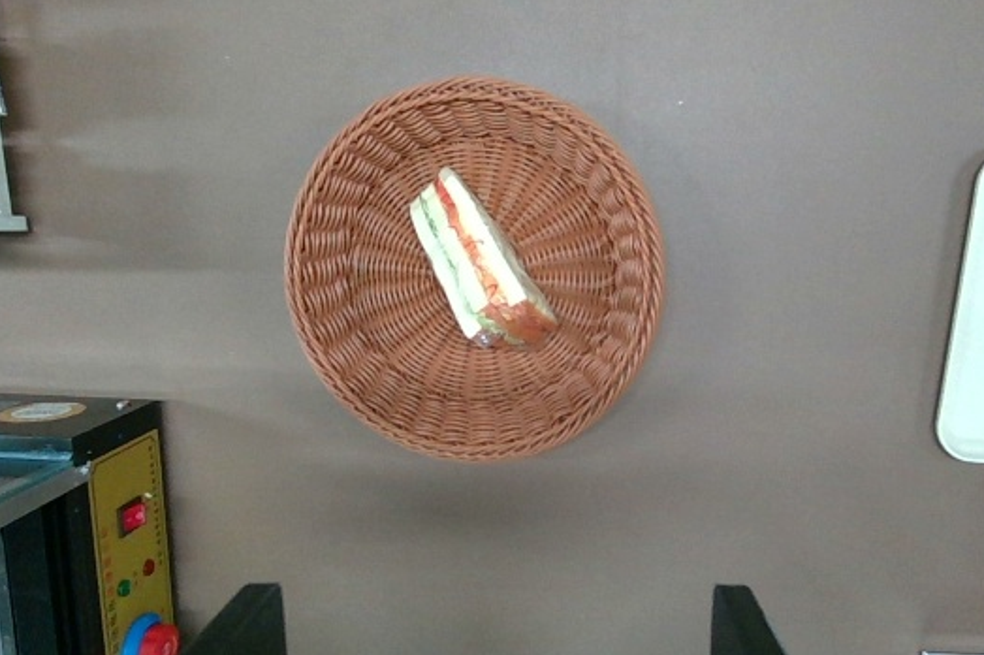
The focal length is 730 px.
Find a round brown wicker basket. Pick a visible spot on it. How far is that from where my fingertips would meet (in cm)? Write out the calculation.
Where the fingertips would meet: pixel (504, 597), depth ≈ 16.3 cm
Round brown wicker basket: pixel (384, 343), depth ≈ 61.7 cm
Forward = object depth - fingertip depth = 61.7 - 16.3 = 45.4 cm
Right of the fingertips ≈ -13.4 cm
Down from the fingertips ≈ -6.9 cm
Distance = sqrt(forward^2 + right^2 + down^2) = sqrt(45.4^2 + (-13.4)^2 + (-6.9)^2) = 47.8 cm
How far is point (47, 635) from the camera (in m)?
0.547
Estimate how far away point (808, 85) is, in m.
0.576
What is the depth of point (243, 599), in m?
0.139
